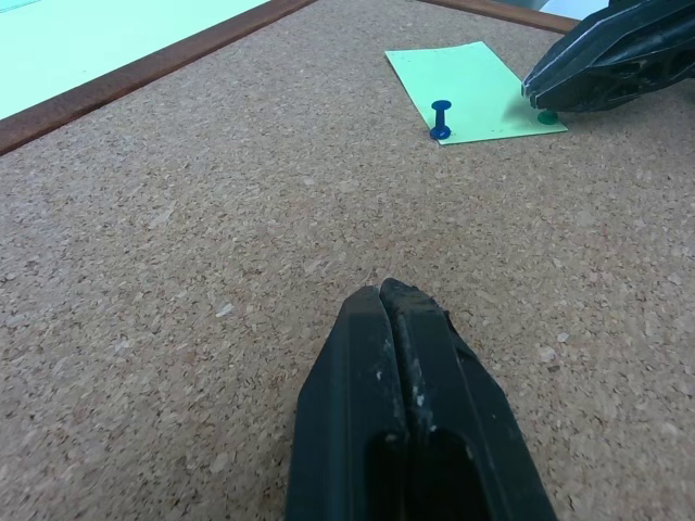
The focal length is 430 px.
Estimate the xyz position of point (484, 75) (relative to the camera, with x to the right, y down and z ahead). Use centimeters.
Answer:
(6.2, -8.5, 19.1)

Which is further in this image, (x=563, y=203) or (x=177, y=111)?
(x=177, y=111)

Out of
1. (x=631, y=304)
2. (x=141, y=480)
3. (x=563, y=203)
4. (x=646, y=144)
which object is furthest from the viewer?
(x=646, y=144)

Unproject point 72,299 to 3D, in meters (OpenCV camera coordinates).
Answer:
(-0.069, 0.009, 0.107)

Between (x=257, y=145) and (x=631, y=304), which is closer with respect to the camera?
(x=631, y=304)

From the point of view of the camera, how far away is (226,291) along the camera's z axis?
110mm

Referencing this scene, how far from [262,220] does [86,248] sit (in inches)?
1.93

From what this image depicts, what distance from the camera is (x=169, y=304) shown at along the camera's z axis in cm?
10.6

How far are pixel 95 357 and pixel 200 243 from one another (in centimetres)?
3.9

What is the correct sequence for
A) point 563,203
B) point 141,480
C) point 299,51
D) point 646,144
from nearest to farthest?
point 141,480 → point 563,203 → point 646,144 → point 299,51

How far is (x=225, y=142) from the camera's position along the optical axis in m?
0.153

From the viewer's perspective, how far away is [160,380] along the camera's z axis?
9.3 cm

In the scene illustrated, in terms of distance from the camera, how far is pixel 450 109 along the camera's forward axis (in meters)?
0.171

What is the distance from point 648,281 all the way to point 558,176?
46mm

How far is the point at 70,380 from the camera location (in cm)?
9.3

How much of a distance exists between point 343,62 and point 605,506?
0.188 m

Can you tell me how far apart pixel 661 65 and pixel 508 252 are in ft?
0.299

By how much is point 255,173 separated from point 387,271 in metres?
0.058

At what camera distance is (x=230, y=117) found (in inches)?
6.44

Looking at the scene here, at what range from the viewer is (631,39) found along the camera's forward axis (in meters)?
0.140

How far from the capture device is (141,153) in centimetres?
14.8

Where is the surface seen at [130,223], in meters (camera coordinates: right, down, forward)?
(-0.064, -0.012, 0.125)

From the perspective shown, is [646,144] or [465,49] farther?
[465,49]
